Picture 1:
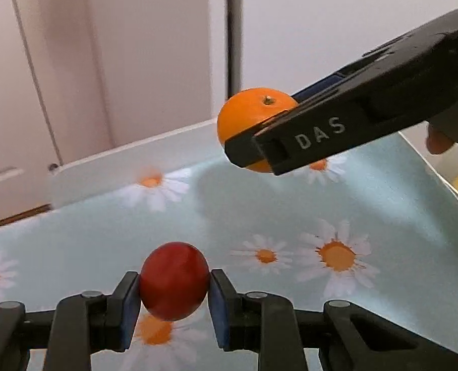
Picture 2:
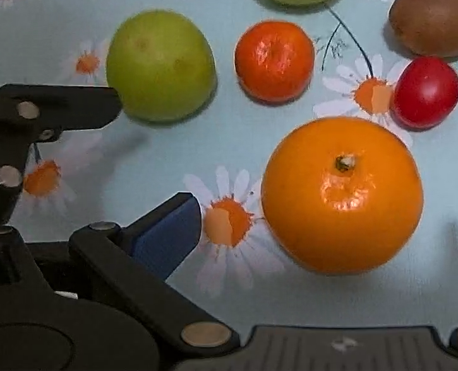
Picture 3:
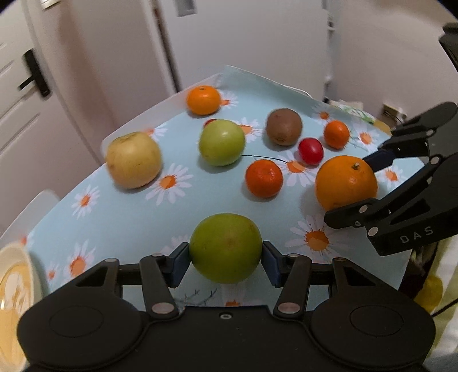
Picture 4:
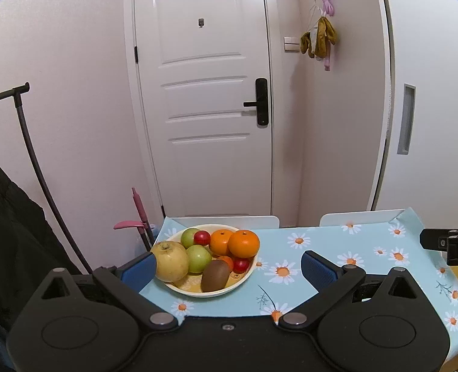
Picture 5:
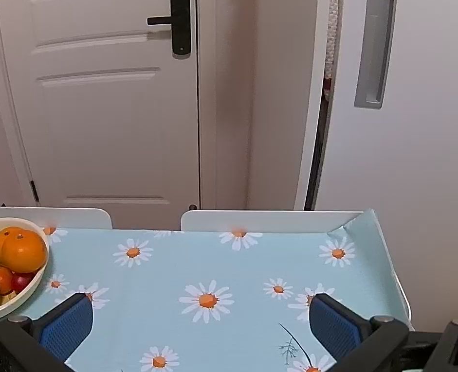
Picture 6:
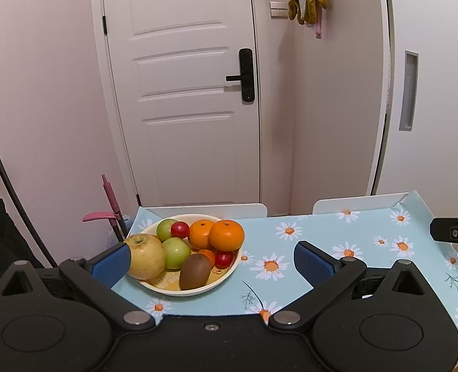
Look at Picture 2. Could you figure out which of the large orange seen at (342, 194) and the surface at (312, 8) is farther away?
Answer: the surface at (312, 8)
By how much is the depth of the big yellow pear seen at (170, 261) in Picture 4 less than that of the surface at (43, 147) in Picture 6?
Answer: 41.2 centimeters
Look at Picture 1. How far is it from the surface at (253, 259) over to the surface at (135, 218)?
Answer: around 9.5 centimeters
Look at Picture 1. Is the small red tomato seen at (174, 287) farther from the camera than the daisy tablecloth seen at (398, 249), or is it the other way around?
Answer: the daisy tablecloth
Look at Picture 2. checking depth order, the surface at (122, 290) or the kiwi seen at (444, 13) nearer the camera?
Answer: the surface at (122, 290)
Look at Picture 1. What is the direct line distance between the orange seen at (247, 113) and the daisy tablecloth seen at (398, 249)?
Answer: around 16.0 centimeters
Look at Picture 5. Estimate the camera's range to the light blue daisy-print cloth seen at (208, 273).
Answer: around 46.4 centimeters
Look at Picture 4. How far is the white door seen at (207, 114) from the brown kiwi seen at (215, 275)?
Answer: around 109.6 centimeters
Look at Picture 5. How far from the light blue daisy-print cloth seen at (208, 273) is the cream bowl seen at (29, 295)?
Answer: around 23.3 centimeters
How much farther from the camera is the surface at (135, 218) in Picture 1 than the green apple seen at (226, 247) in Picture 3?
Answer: 15.7 centimeters
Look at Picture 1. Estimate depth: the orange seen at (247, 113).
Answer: around 20.6 centimeters
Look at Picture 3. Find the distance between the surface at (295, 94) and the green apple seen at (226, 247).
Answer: around 28.1 centimeters
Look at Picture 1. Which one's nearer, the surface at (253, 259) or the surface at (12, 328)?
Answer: the surface at (12, 328)
